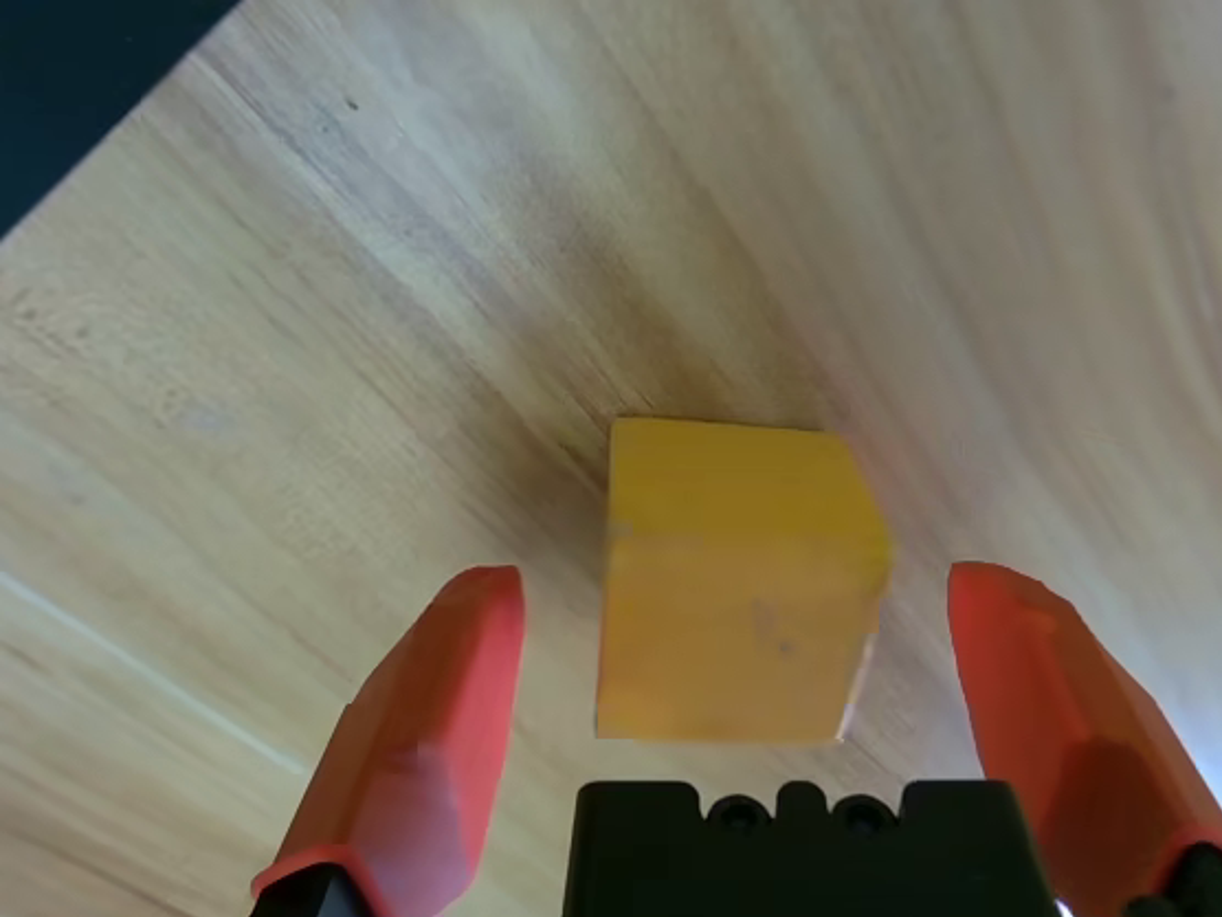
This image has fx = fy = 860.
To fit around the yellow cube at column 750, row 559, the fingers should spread 4 cm.
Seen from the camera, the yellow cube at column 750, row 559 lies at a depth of 12 cm.
